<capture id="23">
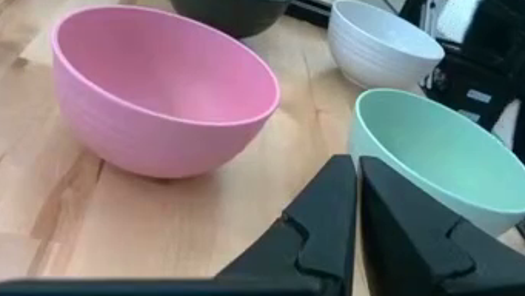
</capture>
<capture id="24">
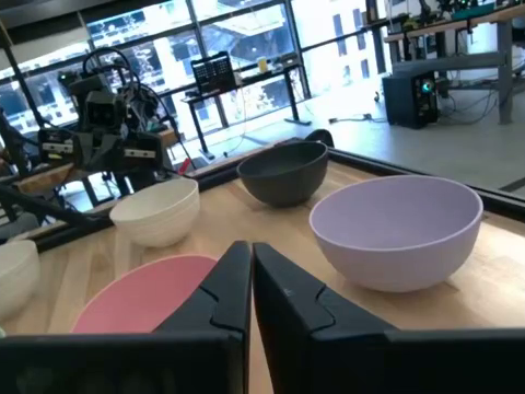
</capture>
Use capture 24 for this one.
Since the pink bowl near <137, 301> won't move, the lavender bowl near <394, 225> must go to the left in the image to meet it.
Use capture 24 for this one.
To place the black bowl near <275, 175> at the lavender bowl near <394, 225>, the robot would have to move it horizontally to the right in the image.
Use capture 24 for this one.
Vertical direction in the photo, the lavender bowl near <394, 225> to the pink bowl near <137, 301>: down.
